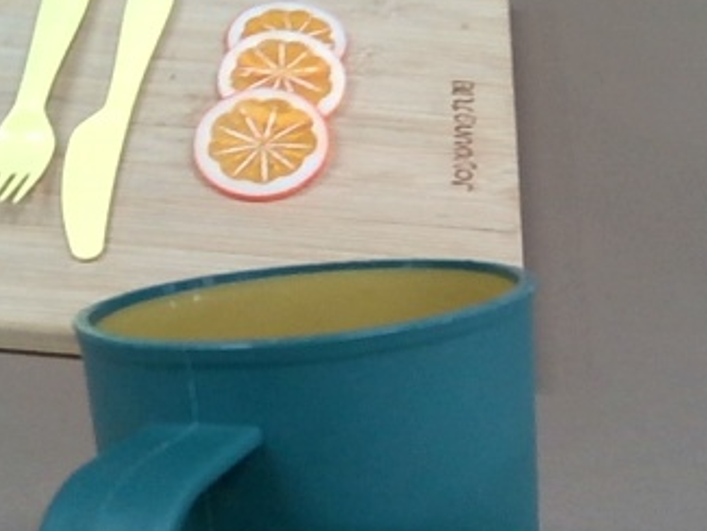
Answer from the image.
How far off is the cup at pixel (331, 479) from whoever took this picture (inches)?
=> 4.3 inches
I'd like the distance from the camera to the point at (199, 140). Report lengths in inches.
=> 14.1 inches
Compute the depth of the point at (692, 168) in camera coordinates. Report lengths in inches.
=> 15.4 inches
